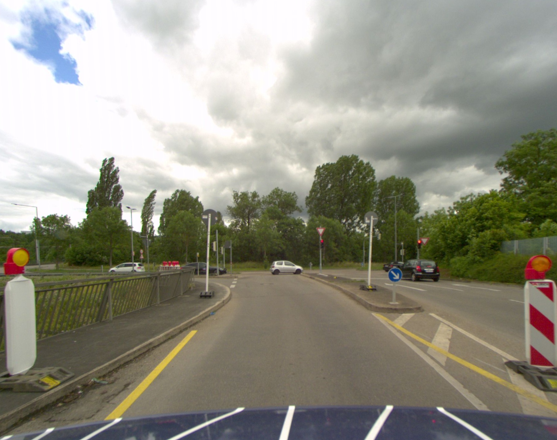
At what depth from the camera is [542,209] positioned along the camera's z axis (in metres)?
22.8

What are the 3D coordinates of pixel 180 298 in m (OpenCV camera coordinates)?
(-3.58, 2.88, 10.46)

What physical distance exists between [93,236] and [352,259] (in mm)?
47490

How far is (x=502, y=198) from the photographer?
68.0 feet

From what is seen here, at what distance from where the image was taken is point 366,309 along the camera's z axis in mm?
7425

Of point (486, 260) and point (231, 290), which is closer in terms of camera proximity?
point (231, 290)

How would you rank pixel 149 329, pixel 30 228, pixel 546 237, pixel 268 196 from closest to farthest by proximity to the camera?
pixel 149 329 → pixel 546 237 → pixel 30 228 → pixel 268 196

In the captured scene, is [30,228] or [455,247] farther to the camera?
[30,228]

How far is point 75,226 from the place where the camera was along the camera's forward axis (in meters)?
50.9

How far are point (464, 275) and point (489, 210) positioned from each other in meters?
5.74

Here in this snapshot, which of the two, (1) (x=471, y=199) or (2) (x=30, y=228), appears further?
(2) (x=30, y=228)

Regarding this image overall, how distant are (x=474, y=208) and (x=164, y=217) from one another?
2912 inches

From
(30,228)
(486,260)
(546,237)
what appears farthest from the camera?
(30,228)

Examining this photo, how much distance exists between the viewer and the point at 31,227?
47.0m

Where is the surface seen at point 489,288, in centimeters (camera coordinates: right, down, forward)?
(951, 307, 1229)

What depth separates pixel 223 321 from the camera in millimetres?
7447

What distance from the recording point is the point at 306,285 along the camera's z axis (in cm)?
1359

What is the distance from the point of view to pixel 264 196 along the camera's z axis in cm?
6433

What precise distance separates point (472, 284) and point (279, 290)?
10.3 meters

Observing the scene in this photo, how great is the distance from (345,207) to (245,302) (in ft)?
192

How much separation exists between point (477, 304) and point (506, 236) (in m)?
13.3

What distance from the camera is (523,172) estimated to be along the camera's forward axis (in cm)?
2945

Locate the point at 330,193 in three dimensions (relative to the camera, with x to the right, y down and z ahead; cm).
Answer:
(1166, -567, 6582)
